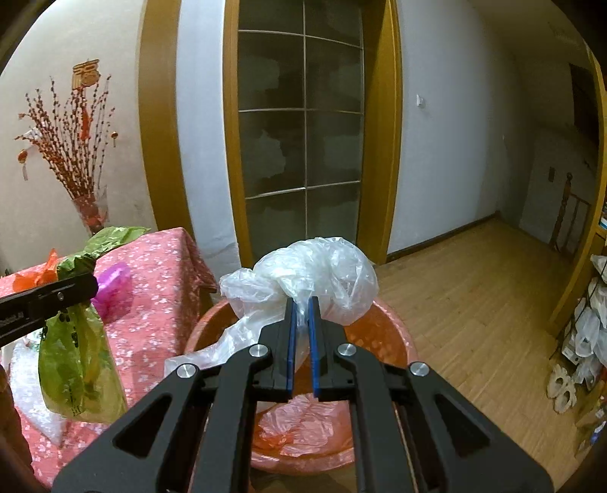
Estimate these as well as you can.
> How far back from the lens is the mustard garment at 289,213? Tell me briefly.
This photo doesn't show any mustard garment.
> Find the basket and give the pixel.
395,334
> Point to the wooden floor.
474,303
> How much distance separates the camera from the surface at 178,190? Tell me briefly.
The z-distance from the camera to the surface at 178,190 is 866 millimeters.
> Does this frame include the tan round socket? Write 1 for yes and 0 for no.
0
